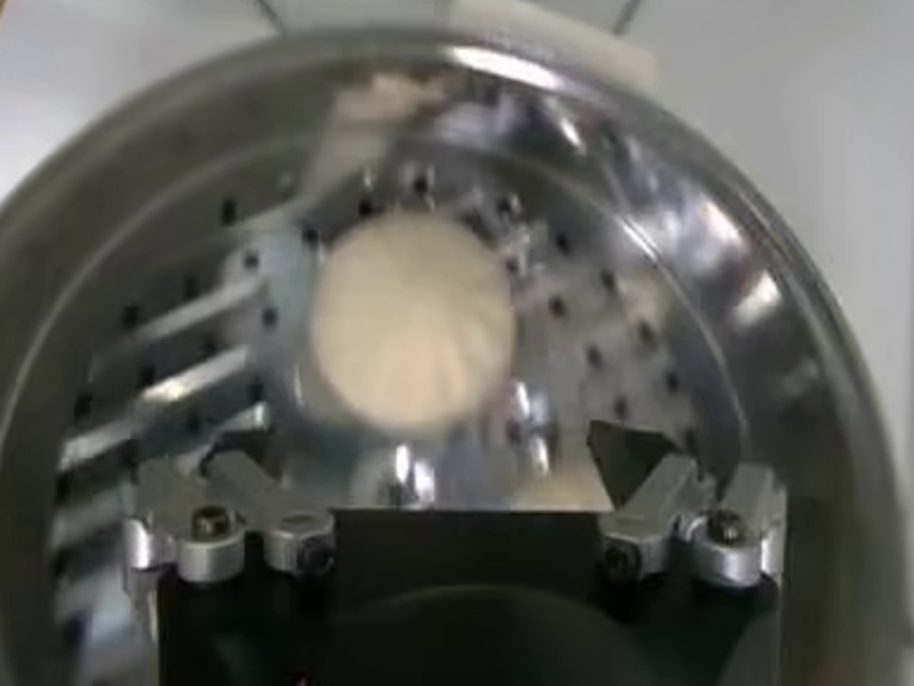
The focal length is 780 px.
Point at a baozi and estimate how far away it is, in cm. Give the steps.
Pixel: (409, 316)
Opposite edges: (404, 431), (421, 211)
Span in the image = √((421 − 404)² + (431 − 211)²) = 221 px
True span ≈ 7.9 cm
Distance from the camera = focal length × true span / span in the image = 780 × 7.9 / 221 = 27.9 cm
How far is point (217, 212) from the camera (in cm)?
30.9
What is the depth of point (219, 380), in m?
0.295
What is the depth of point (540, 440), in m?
0.296
